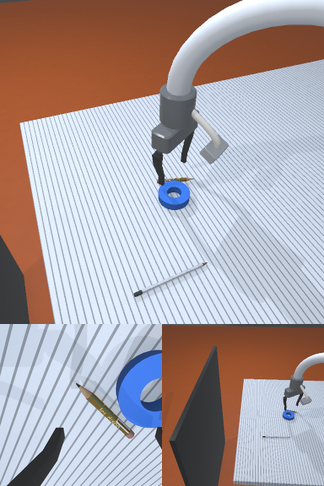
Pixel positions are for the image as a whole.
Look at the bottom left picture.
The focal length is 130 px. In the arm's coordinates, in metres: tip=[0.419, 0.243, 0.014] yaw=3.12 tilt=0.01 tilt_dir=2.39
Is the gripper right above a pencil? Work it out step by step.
Pencil: pixel (106, 412)
Going straight down, the gripper lands at: (108, 419)
Offset right in the image ≈ -0.002 m
Offset up in the image ≈ 0.010 m
Image right, in the arm's axes = (cos(yaw), sin(yaw)) = (cos(3.12), sin(3.12)) = (-1.000, 0.022)
Image up, in the arm's axes = (-sin(yaw), cos(yaw)) = (-0.022, -1.000)
Move = offset right × image right + offset up × image up = -0.002 × (-1.000, 0.022) + 0.010 × (-0.022, -1.000) = (0.002, -0.010) m
New position = tip + move = (0.419, 0.243) + (0.002, -0.010) = (0.421, 0.233) m
Length of the move = √(0.002² + (-0.010)²) = 0.010 m
Lined up (within 0.02 m)? 0.010 < 0.02, so yes
